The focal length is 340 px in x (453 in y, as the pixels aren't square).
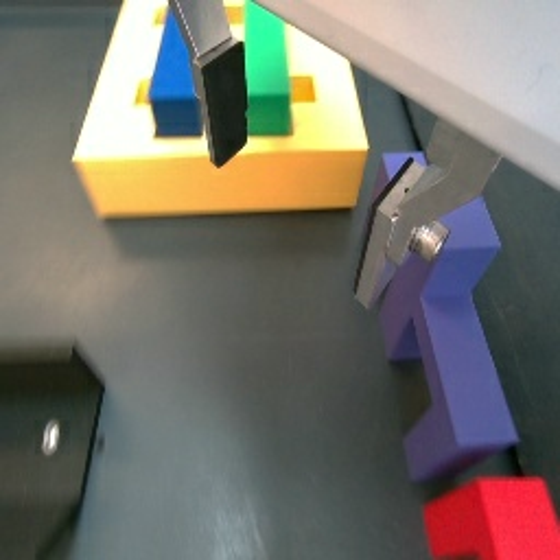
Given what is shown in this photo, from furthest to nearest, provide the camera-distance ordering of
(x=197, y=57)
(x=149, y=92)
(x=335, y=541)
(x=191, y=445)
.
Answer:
(x=149, y=92), (x=191, y=445), (x=335, y=541), (x=197, y=57)

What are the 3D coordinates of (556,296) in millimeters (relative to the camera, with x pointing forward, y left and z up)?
(222, -186, -8)

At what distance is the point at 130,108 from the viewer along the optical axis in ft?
0.942

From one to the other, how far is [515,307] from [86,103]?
1.418ft

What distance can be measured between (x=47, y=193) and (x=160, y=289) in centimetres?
14.5

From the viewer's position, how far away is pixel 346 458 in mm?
222

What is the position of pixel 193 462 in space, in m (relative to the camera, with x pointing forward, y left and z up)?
(0.218, 0.051, -0.088)

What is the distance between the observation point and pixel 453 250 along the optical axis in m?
0.170

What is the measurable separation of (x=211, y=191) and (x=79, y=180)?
13.8 cm

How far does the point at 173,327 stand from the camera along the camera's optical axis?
25.9 cm

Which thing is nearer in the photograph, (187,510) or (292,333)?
(187,510)

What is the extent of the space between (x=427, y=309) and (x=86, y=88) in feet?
1.309

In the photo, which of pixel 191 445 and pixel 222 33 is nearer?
pixel 222 33

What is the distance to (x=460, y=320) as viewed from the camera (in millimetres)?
189

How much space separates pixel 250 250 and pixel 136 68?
167 mm

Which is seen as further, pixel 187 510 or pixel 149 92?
pixel 149 92

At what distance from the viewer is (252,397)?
9.35 inches

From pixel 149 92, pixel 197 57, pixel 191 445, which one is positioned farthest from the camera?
pixel 149 92

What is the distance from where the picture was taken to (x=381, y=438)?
227mm

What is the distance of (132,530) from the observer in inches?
7.92

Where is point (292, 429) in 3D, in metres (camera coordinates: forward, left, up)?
(0.229, -0.012, -0.076)

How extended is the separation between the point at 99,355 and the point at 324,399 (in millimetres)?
165

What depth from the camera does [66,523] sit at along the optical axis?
19.7cm
